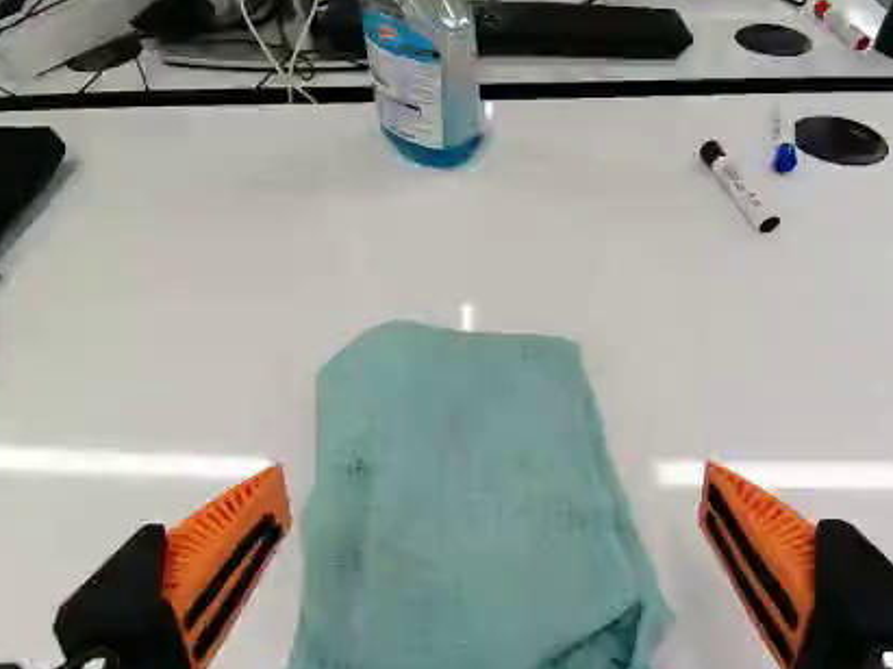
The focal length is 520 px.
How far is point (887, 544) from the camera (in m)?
0.267
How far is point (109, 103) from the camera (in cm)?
57.6
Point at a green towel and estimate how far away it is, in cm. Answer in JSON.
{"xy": [472, 572], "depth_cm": 23.2}
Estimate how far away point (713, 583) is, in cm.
25.7
